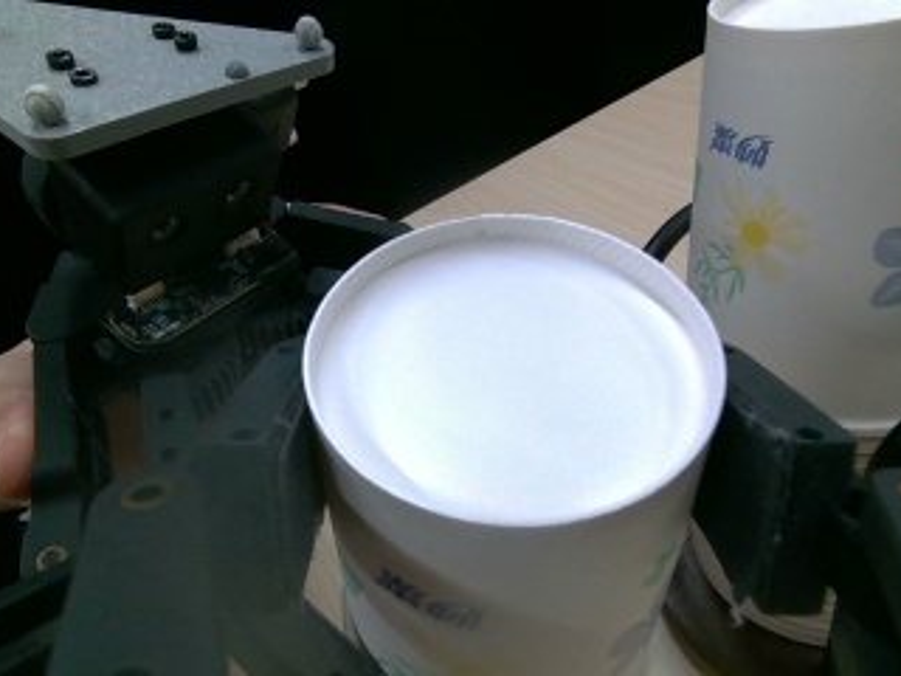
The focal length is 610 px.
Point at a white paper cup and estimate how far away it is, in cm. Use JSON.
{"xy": [516, 361], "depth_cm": 8.2}
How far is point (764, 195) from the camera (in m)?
0.112
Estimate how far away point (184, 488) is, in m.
0.065
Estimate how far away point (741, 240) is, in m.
0.121
